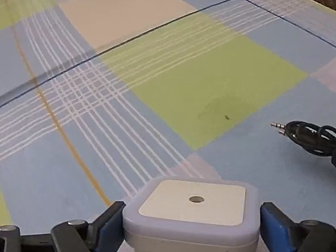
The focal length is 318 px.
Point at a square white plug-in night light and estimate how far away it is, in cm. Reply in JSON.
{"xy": [193, 221], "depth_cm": 12.2}
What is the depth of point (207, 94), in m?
0.285
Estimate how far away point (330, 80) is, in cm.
29.7
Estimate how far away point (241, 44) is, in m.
0.339
